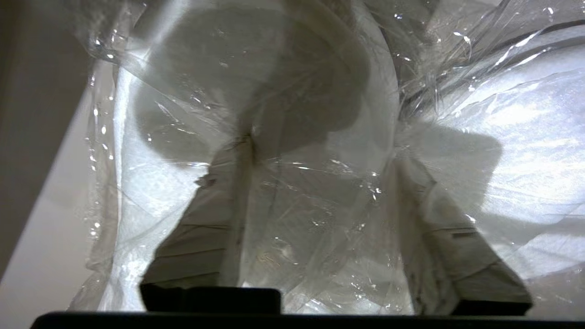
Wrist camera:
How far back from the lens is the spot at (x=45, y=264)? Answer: 228 millimeters from the camera.
